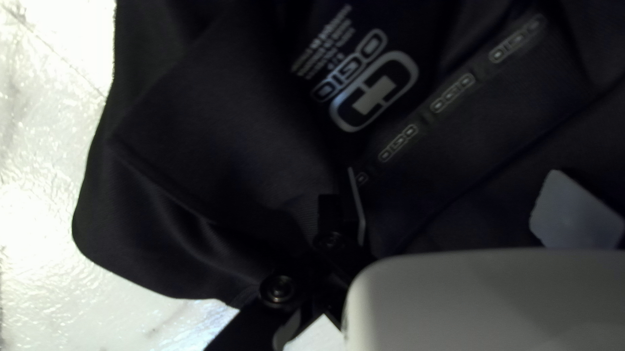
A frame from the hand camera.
Looking at this photo, what's the depth of the surface at (572, 171)?
Answer:
6.0 in
The surface at (38, 62) vs the surface at (477, 254), which is nearer the lens?
Answer:
the surface at (477, 254)
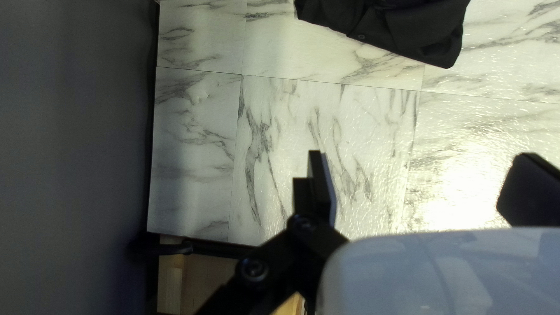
Looking at this photo, what's the depth of the shirt at (408, 26)?
Answer:
19.3 in
The surface at (418, 154) vs the surface at (312, 289), which is nearer the lens?
Answer:
the surface at (312, 289)
